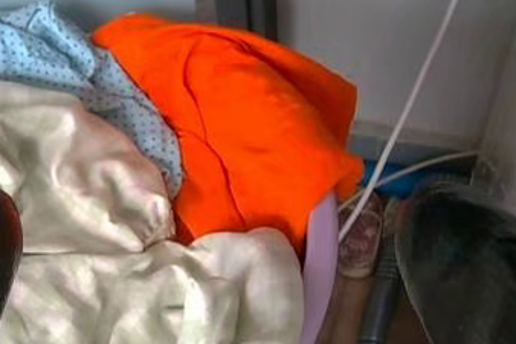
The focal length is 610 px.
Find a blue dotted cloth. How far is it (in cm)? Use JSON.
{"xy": [28, 46], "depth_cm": 40.8}
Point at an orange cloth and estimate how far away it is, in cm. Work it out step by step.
Pixel: (258, 116)
Opposite edges: (214, 231), (235, 30)
Size in the image = √((235 - 214)² + (231 - 30)²) = 202 px
Physical size ≈ 12.9 cm
Depth = focal length × physical size / size in the image = 610 × 12.9 / 202 = 39.0 cm
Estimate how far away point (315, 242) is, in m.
0.29
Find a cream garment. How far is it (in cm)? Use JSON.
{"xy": [133, 334], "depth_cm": 32.1}
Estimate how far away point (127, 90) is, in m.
0.42
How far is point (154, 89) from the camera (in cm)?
40.9
